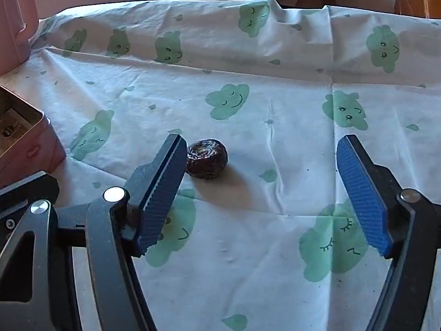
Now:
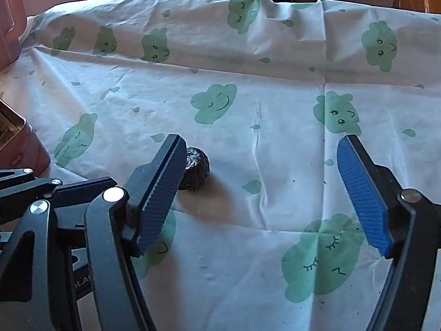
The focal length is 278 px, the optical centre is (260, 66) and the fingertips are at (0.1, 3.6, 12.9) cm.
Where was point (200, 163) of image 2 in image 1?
[220, 153]
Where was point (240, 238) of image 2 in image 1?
[259, 223]
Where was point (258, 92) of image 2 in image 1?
[270, 91]
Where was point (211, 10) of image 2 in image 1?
[223, 15]
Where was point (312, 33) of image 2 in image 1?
[319, 37]
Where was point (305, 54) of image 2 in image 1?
[313, 56]
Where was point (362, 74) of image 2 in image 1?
[366, 75]
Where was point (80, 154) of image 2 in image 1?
[97, 149]
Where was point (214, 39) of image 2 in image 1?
[226, 42]
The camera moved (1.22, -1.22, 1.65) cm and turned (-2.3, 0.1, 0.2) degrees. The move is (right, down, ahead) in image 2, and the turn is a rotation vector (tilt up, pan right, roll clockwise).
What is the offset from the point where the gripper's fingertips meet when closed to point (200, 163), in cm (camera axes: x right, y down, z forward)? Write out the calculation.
Match in image 1: (220, 153)
Lens distortion: too large to triangulate
Depth by eye ≈ 18.6 cm
Right of the camera ≈ -4.2 cm
Down from the camera ≈ 6.9 cm
Offset = (right, down, depth) − fingertips = (-4.2, 6.9, 18.6) − (0.1, 3.6, 12.9) = (-4.3, 3.3, 5.7) cm
Would the fingertips close on that exact spot? no
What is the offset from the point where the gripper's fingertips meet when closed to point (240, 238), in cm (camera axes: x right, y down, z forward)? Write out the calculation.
Match in image 1: (259, 223)
Lens distortion: too large to triangulate
Depth by eye ≈ 15.6 cm
Right of the camera ≈ -1.3 cm
Down from the camera ≈ 11.2 cm
Offset = (right, down, depth) − fingertips = (-1.3, 11.2, 15.6) − (0.1, 3.6, 12.9) = (-1.4, 7.6, 2.7) cm
Would the fingertips close on that exact spot? no
